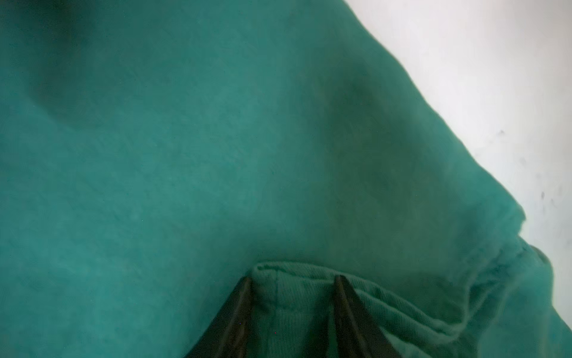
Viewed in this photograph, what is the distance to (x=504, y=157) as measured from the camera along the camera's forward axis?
18.9 centimetres

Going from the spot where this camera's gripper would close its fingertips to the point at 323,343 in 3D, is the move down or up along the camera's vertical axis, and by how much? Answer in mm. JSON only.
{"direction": "down", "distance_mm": 18}

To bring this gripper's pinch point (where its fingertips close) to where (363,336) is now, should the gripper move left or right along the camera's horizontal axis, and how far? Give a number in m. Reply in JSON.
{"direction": "right", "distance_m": 0.023}

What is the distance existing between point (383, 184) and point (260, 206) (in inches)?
2.79

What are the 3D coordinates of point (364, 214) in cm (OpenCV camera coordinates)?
(4.0, 2.1, 11.1)

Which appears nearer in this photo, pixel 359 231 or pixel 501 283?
pixel 359 231

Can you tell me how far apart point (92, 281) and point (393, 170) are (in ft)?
0.47

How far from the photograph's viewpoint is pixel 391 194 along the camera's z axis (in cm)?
11.6

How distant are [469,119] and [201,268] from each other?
22.0 centimetres

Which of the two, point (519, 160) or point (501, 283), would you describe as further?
point (519, 160)

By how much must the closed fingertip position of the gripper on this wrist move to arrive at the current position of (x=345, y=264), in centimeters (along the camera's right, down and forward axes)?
(3.0, -0.6, 1.2)

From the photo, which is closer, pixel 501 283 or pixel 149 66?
pixel 149 66

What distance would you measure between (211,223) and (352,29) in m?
0.12

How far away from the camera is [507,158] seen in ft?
0.63

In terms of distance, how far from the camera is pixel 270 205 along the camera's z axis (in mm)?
94

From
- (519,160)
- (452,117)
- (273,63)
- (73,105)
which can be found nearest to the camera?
(73,105)

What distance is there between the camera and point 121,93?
7.4cm

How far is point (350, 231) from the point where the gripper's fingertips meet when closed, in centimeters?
4.2

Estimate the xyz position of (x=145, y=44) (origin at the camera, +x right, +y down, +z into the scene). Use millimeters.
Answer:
(-56, -47, 77)

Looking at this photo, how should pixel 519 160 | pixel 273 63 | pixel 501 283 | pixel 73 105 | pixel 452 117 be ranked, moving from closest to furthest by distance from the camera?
pixel 73 105 → pixel 273 63 → pixel 501 283 → pixel 452 117 → pixel 519 160

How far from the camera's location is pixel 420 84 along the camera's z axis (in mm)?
145

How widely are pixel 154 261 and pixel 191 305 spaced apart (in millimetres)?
24

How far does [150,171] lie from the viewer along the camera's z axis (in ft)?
0.25

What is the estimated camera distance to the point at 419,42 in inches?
5.64

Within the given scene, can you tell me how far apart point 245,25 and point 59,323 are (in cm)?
12.8

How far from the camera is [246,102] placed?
90 millimetres

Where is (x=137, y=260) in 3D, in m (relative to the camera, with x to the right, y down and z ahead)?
(-0.059, 0.031, 0.077)
